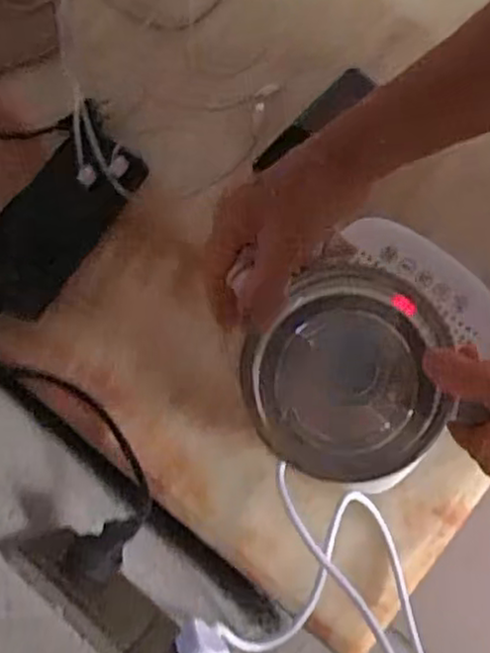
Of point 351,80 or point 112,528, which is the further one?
point 351,80

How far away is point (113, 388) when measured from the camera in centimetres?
63.4

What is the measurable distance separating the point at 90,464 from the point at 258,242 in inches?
12.54

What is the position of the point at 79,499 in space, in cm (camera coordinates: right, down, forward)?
(-12.6, 13.2, 58.8)

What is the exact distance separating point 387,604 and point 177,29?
1.774 feet

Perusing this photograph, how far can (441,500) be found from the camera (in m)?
0.58

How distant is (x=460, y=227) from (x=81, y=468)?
0.40m

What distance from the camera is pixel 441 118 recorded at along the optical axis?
1.147 feet

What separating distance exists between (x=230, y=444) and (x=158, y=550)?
0.10 m

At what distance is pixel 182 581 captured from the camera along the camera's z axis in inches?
23.65

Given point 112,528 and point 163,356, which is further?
point 163,356

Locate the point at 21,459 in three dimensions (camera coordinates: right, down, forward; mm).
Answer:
(-170, 100, 585)

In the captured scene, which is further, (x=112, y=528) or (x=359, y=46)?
(x=359, y=46)

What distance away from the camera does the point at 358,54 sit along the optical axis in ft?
2.08

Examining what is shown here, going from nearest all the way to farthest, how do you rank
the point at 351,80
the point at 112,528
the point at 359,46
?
the point at 112,528 < the point at 351,80 < the point at 359,46

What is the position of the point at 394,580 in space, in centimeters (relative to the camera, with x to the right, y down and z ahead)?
(12.1, 19.9, 57.5)

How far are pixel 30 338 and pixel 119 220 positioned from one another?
0.13 metres

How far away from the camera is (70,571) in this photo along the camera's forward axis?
0.45 m

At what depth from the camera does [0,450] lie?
577 millimetres

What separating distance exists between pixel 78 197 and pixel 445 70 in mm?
381

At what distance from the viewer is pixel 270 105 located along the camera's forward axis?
638 millimetres

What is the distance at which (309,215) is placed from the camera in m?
0.39

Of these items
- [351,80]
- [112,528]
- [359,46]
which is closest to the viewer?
[112,528]
